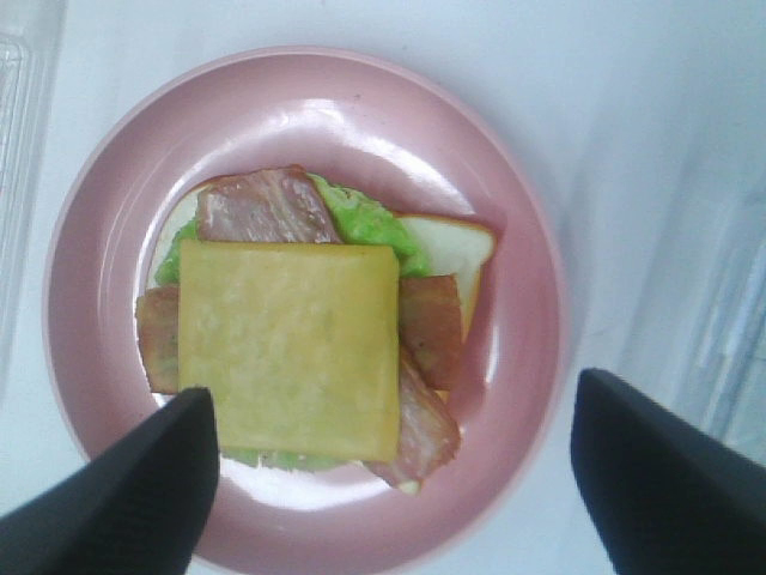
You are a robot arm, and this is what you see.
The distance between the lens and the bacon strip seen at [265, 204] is 8.7 inches.
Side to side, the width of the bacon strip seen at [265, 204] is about 1.0 inches.
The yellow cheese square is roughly 3.4 inches across.
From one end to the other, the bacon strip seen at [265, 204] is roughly 1.9 inches.
